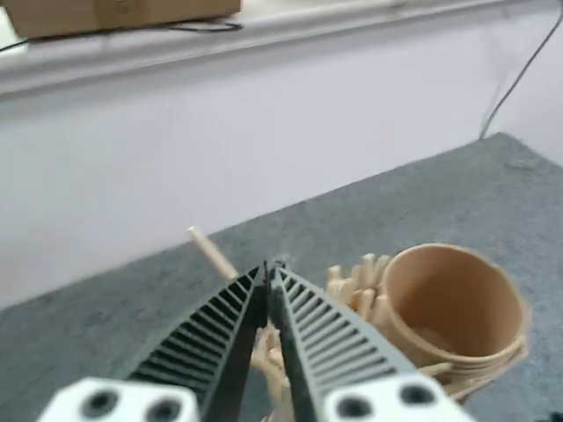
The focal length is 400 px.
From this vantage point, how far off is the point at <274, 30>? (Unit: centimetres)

38.4

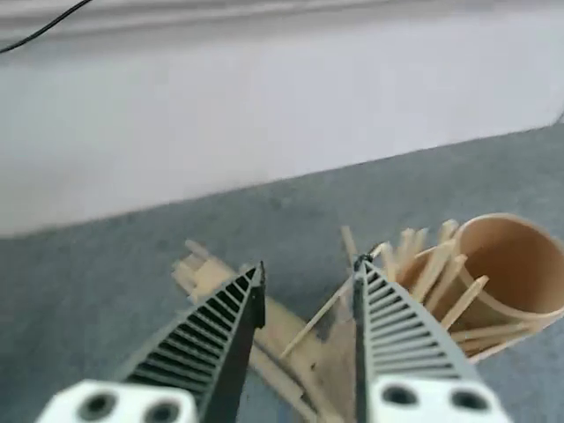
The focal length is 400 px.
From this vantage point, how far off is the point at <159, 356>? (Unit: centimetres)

9.0

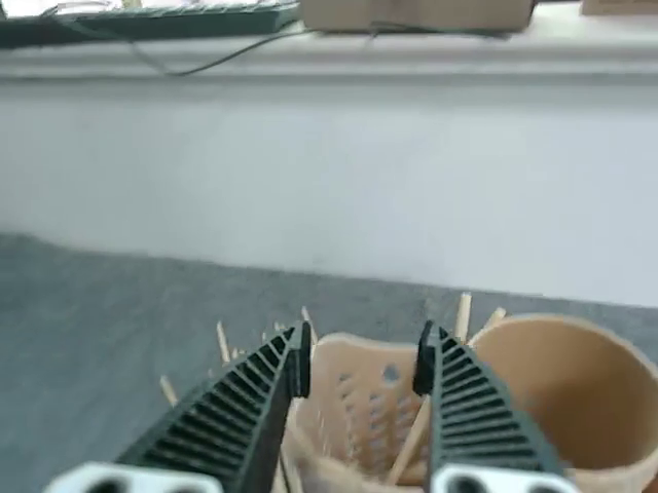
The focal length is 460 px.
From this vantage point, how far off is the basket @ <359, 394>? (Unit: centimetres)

25.1

